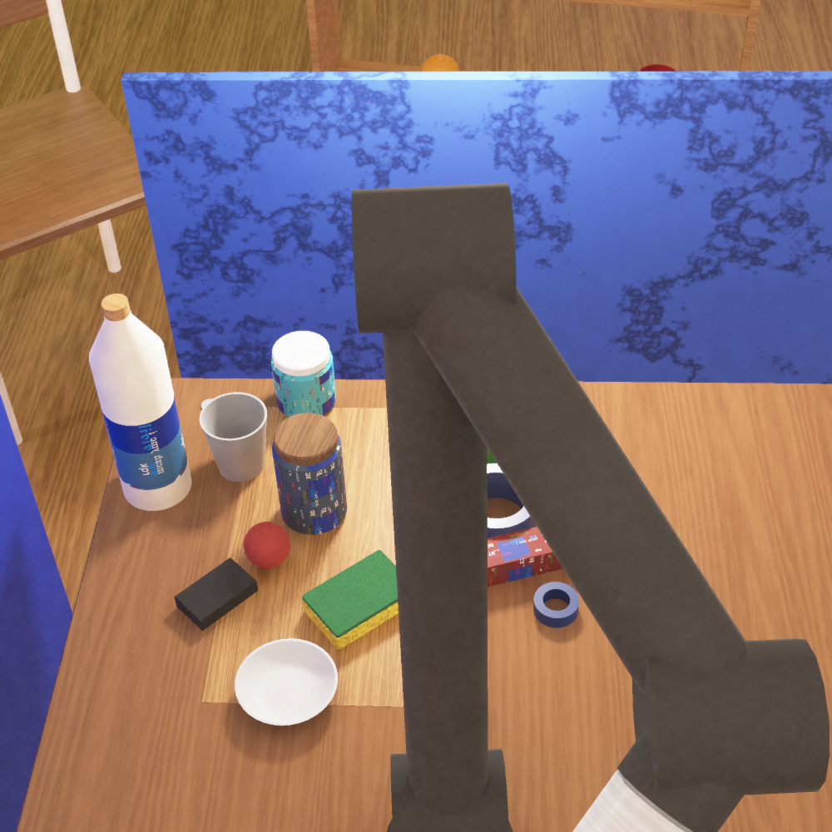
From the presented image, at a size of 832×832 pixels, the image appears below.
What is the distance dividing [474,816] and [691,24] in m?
2.937

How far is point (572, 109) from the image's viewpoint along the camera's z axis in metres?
1.942

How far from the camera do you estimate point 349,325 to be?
2.241 metres

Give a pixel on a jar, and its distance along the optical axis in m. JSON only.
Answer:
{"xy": [303, 373], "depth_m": 1.850}

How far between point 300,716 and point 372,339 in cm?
82.2

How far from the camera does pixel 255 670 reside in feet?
5.315

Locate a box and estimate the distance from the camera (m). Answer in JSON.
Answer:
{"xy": [216, 593], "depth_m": 1.686}

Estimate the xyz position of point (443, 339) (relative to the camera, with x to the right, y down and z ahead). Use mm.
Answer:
(19, -52, 968)

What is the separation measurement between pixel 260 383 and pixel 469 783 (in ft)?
2.634

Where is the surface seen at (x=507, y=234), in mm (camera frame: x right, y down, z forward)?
(62, -122, 957)

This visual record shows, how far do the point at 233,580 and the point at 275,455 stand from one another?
0.157m

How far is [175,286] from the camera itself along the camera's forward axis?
219.8 cm

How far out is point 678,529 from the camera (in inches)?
69.40

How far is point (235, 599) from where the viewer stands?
1.687 m

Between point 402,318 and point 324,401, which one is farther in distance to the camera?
point 324,401

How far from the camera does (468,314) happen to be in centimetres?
96.0

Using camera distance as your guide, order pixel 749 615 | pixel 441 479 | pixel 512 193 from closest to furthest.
pixel 441 479 < pixel 749 615 < pixel 512 193

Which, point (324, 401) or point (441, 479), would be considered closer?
point (441, 479)

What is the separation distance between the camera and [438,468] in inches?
42.27
